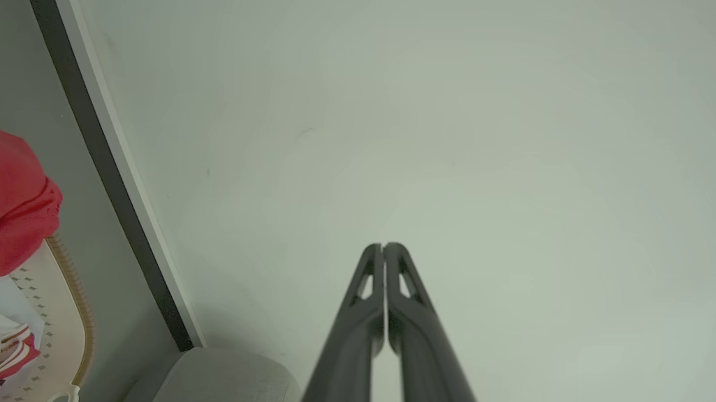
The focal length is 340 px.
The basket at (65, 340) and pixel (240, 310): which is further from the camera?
pixel (240, 310)

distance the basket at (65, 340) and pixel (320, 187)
406 mm

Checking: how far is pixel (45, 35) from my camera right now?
519 mm

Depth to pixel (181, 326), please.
806 mm

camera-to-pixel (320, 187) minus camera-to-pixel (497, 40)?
129 mm

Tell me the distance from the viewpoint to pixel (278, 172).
602 mm

